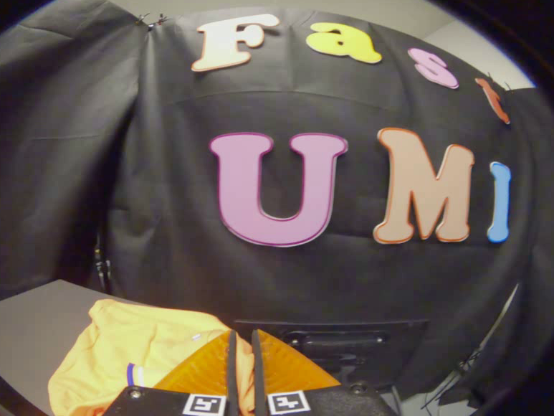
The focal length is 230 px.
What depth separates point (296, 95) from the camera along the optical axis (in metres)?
0.501

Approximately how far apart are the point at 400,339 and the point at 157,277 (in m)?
0.624

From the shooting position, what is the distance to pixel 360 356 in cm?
29.3

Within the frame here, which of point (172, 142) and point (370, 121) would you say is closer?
point (370, 121)

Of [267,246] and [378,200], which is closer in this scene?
[378,200]

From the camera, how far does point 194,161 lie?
54.8 centimetres

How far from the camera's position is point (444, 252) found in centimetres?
49.4

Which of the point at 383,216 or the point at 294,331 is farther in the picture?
the point at 383,216

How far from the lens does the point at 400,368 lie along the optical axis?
0.301 m

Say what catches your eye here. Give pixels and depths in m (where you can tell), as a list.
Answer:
- yellow-orange garment [120,359]
- grey table [19,327]
- black cloth wall [170,205]: 0.561 m

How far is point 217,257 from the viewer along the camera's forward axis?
56.7cm

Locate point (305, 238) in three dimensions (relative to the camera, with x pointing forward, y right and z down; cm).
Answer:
(52.3, 6.6, 7.7)

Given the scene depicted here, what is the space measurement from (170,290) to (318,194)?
0.500 meters

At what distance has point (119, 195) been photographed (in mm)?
528

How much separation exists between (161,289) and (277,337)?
44.1 centimetres

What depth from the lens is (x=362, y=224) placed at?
0.502 meters

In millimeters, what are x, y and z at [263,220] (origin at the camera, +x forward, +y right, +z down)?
(539, -31, 33)

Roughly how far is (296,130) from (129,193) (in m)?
0.458
